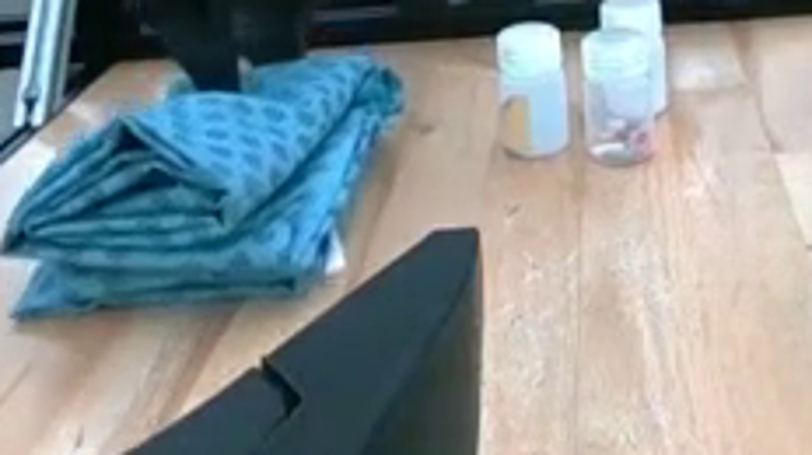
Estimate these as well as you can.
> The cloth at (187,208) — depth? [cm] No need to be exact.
47
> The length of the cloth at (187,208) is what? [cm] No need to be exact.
15
